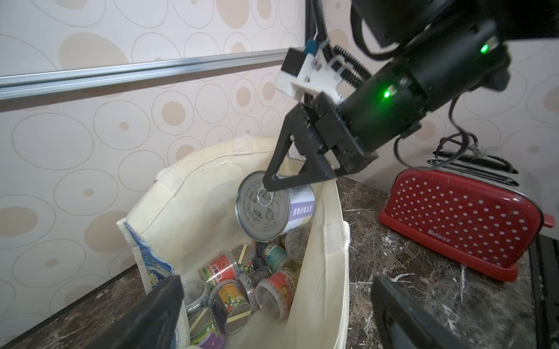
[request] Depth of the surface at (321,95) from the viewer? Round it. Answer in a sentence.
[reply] The image puts the surface at (321,95) at a depth of 17 cm.
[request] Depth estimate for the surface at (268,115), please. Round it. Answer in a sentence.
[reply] The image puts the surface at (268,115) at a depth of 74 cm.
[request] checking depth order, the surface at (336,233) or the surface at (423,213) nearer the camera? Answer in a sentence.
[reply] Out of the surface at (336,233) and the surface at (423,213), closest to the camera is the surface at (336,233).
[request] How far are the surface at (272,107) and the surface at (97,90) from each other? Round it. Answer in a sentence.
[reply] Between the surface at (272,107) and the surface at (97,90), the distance is 49 cm.
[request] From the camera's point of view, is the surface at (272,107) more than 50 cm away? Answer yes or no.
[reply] Yes
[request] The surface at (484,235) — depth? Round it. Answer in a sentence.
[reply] The depth of the surface at (484,235) is 41 cm.
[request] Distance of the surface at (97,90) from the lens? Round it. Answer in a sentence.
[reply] The camera sees the surface at (97,90) at a depth of 39 cm.
